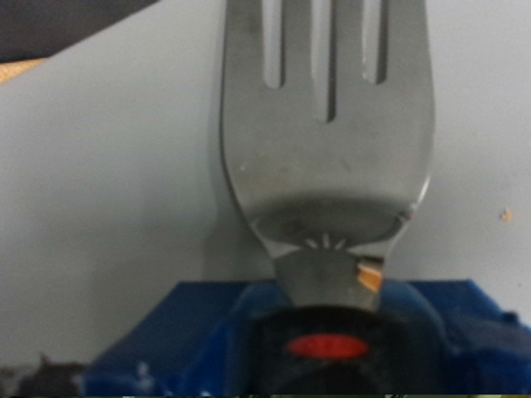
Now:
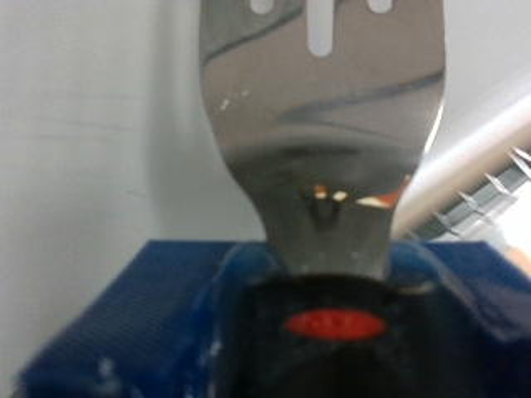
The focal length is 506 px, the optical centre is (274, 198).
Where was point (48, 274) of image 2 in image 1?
out of view
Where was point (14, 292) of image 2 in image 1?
out of view
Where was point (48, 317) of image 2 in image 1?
out of view
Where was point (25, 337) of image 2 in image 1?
out of view
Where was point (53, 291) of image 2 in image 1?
out of view
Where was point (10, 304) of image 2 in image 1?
out of view
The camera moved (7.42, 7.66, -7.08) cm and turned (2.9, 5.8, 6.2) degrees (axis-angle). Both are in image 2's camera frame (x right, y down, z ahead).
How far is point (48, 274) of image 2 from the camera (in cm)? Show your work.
Match in image 1: out of view, so can't triangulate
Estimated depth ≈ 14.6 cm
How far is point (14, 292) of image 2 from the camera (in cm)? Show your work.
Match in image 1: out of view, so can't triangulate
Estimated depth ≈ 14.5 cm
